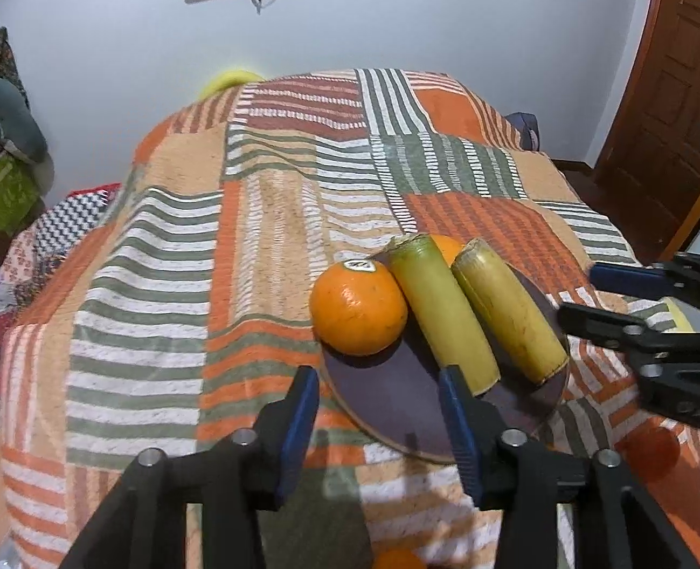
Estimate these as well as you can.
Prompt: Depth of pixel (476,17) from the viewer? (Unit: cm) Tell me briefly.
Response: Around 96.5 cm.

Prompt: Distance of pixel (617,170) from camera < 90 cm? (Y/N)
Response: N

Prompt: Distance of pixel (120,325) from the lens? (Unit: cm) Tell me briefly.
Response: Estimated at 22.4 cm.

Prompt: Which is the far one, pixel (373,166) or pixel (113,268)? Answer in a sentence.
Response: I'd go with pixel (373,166).

